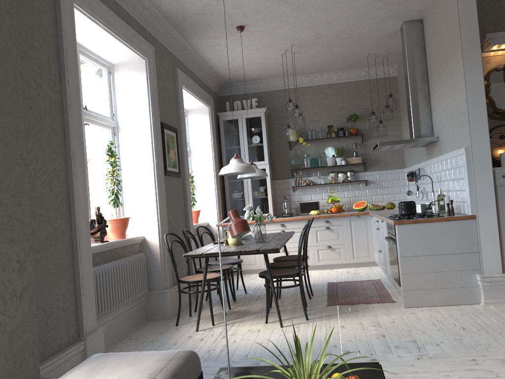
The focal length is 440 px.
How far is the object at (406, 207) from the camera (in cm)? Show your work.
Endpoints: (398, 208), (416, 208)
Actual span ≈ 18.3 cm
Span in the image = 416 - 398 = 18 px
Depth = focal length * actual span / span in the image = 440 * 18.3 / 18 = 447.3 cm
